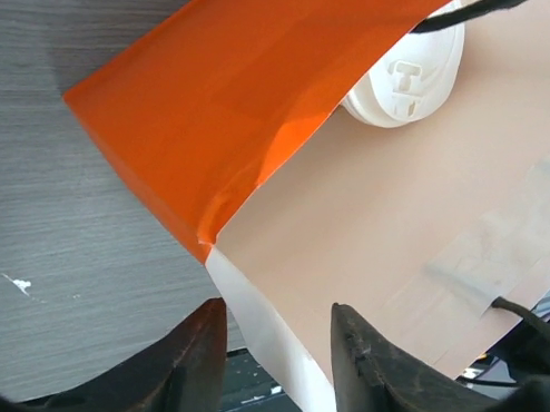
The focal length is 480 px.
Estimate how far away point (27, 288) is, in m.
0.347
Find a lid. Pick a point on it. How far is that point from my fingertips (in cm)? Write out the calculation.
Where the fingertips would meet: at (276, 310), depth ≈ 14.9 cm
Lid: at (404, 88), depth ≈ 27.4 cm
Ahead = object depth − fingertip depth = 27.4 − 14.9 = 12.5 cm
Right of the fingertips ≈ 7.1 cm
Down from the fingertips ≈ -11.2 cm
Total distance = √(ahead² + right² + down²) = √(12.5² + 7.1² + (-11.2)²) = 18.2 cm
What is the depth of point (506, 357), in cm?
56.4
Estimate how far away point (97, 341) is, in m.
0.388
